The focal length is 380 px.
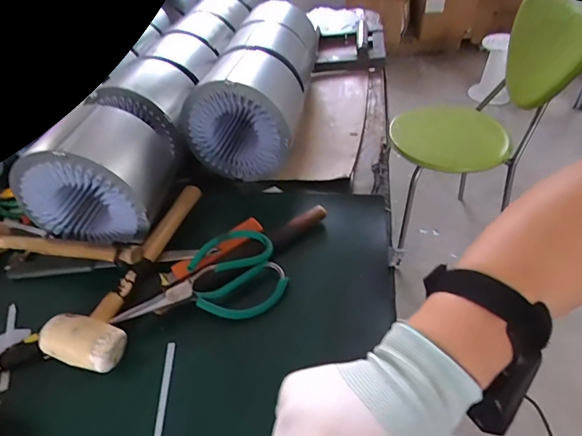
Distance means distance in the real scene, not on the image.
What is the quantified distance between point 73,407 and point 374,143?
52.7cm

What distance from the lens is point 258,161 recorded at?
550mm

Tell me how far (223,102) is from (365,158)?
23.6 cm

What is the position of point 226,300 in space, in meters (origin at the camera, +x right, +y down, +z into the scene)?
(-0.069, 0.089, 0.410)

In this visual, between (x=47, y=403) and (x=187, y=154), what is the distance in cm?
34.9

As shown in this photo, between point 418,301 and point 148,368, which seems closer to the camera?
point 148,368

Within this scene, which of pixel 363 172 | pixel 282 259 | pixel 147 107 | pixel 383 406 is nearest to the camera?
pixel 383 406

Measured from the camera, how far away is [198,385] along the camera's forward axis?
14.26 inches

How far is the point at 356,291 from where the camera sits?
424 millimetres

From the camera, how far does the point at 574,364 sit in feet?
3.389

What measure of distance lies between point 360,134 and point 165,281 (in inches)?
15.20

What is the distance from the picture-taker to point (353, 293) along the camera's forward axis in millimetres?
423

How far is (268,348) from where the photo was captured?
0.382 meters

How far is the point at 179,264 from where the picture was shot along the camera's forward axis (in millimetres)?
449

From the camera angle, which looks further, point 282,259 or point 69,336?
point 282,259

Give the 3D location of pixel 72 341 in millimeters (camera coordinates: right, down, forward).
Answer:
(-207, 118, 360)

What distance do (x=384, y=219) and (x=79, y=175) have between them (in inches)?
14.14

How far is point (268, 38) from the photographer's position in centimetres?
74.4

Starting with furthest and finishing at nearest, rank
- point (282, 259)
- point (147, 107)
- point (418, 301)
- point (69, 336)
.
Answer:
point (418, 301) → point (147, 107) → point (282, 259) → point (69, 336)

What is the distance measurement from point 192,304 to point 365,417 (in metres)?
0.255

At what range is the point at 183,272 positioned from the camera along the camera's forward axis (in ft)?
1.429

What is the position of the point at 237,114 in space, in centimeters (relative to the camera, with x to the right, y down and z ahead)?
(-7.0, -13.7, 50.3)

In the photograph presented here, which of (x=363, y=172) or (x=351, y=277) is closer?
(x=351, y=277)
